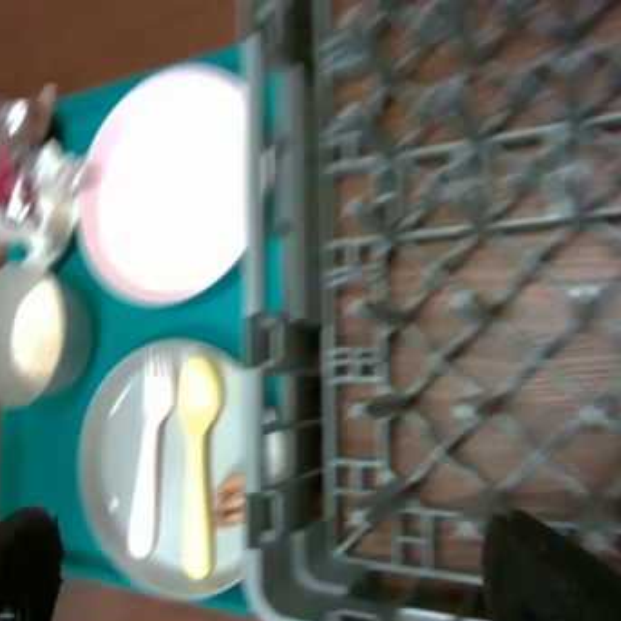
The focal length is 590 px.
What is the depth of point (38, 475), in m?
0.526
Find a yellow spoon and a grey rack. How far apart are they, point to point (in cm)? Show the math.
Yellow spoon: pixel (200, 390), depth ≈ 43.7 cm
Grey rack: pixel (567, 163), depth ≈ 33.1 cm
Difference across the image ≈ 26.1 cm
Depth difference = 43.7 - 33.1 = 10.6 cm
Distance = √(difference across the image² + depth difference²) = √(26.1² + 10.6²) = 28.2 cm
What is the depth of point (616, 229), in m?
0.319
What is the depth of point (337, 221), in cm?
39.3
